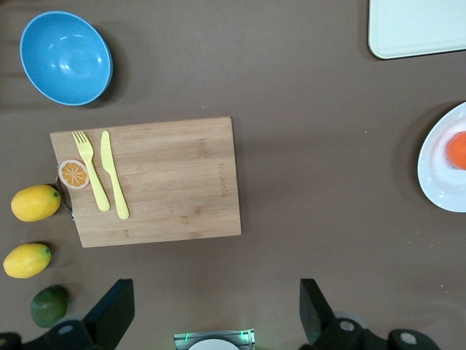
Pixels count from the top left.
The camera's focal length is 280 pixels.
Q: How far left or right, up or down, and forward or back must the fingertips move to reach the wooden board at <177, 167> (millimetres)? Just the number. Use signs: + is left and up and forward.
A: +99, +50, +372
